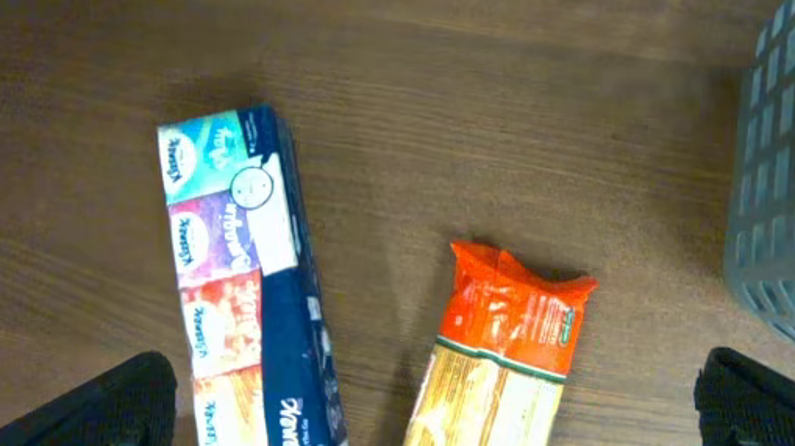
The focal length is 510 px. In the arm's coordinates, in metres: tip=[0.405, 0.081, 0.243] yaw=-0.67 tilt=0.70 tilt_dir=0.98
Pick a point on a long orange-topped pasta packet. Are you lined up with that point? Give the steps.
Long orange-topped pasta packet: pixel (500, 364)
Where the gripper would land, going straight down: (471, 343)
Offset right in the picture ≈ 0.018 m
Offset up in the picture ≈ -0.011 m
Picture right, in the arm's axes = (cos(yaw), sin(yaw)) = (cos(-0.67), sin(-0.67)) = (0.784, -0.621)
Picture up, in the arm's axes = (-sin(yaw), cos(yaw)) = (0.621, 0.784)
Move = offset right × picture right + offset up × picture up = 0.018 × (0.784, -0.621) + (-0.011) × (0.621, 0.784) = (0.007, -0.020) m
New position = tip + move = (0.405, 0.081) + (0.007, -0.020) = (0.412, 0.061) m
Distance to move = √(0.007² + (-0.020)²) = 0.021 m
Lined up (within 0.02 m)? 0.021 ≥ 0.02, so no
